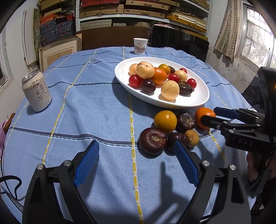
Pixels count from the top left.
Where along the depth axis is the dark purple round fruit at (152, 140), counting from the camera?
0.142 m

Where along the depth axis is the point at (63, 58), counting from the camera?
0.425 m

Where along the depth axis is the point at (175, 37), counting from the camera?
1.058 m

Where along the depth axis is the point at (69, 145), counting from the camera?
0.141 m

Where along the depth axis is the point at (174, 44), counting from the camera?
1.128 m

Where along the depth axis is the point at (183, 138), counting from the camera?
0.140 m

